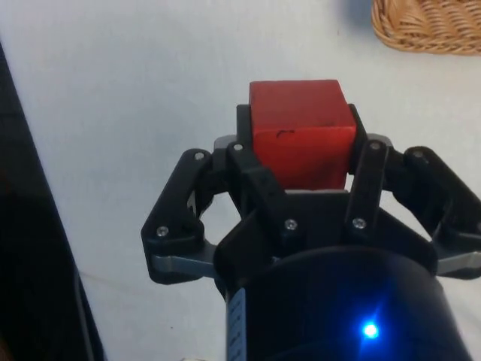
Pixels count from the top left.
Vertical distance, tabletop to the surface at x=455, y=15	0.027 m.
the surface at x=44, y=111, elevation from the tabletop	0.000 m.
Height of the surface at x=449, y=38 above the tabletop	0.059 m.
